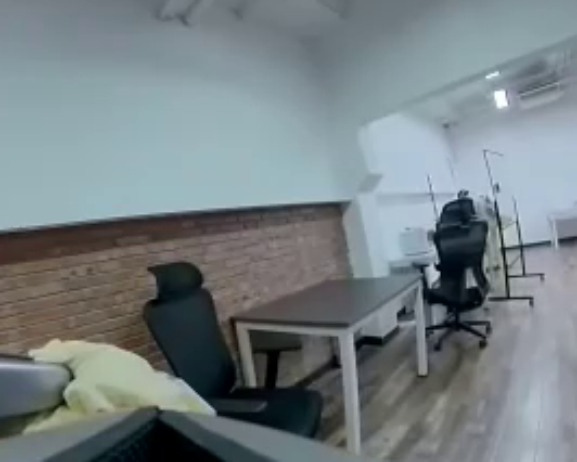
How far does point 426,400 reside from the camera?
2044 mm

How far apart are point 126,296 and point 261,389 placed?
0.829 metres

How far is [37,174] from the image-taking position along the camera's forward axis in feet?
3.619

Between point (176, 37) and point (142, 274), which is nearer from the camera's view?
point (142, 274)

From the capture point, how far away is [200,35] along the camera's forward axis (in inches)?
81.55

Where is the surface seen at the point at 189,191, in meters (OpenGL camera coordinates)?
(-0.531, 0.223, -1.754)

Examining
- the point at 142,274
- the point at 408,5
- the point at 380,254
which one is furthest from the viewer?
the point at 380,254

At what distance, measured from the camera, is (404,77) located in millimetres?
2867

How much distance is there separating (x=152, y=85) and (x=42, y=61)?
630 millimetres

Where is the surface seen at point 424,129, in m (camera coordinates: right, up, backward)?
(2.305, 1.667, -5.638)

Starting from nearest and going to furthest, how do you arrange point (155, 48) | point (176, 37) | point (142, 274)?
point (142, 274) < point (155, 48) < point (176, 37)

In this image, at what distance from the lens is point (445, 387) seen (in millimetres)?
2165

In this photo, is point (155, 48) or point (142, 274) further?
point (155, 48)

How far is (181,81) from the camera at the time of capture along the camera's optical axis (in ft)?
6.085

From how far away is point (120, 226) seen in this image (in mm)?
1511

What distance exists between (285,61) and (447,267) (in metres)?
2.211

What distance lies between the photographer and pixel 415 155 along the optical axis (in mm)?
5035

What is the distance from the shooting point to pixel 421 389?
86.72 inches

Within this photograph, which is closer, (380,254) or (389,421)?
(389,421)

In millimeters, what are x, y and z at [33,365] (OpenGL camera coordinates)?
(-131, -73, -129)

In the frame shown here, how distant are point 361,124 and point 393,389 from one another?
223.9cm

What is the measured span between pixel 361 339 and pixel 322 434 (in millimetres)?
1525

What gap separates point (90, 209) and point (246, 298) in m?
1.185
